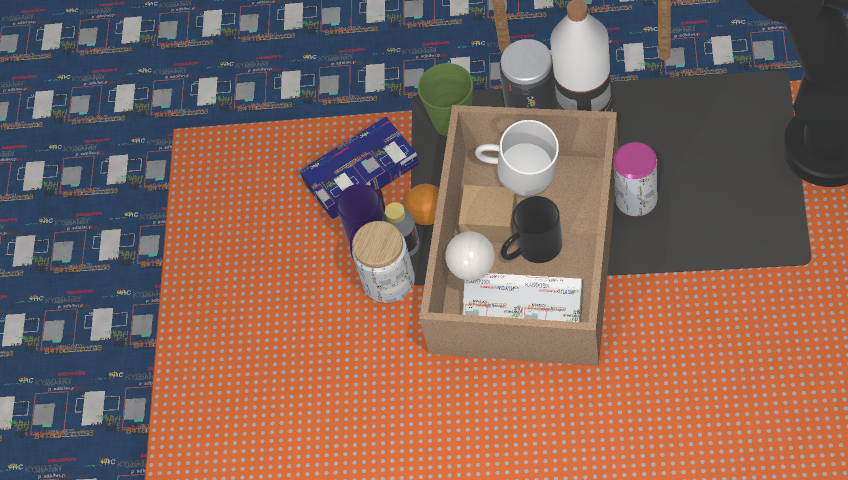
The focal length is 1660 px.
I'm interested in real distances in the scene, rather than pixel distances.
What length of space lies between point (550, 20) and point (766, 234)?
1.533 meters

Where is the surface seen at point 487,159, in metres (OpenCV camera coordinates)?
(0.099, -0.126, 2.598)

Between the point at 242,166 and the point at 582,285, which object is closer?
the point at 582,285

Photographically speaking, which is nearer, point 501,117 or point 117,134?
point 501,117

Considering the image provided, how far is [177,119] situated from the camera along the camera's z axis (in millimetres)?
4005

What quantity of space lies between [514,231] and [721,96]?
417mm

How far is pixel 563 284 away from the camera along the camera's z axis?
2.505 m

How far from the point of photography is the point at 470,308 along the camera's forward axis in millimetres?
2528

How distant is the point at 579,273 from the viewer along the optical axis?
8.495 ft

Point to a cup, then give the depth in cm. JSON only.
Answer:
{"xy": [444, 92], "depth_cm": 274.8}

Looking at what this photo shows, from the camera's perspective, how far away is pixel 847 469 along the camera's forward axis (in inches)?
93.79

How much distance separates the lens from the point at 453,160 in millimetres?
2607

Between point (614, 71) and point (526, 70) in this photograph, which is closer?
point (526, 70)

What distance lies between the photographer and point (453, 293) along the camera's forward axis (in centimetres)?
260.1

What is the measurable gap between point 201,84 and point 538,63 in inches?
63.01

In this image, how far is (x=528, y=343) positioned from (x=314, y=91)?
5.430ft

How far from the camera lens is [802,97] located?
8.027 ft

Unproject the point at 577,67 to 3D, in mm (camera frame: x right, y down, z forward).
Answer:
(233, -261, 2519)
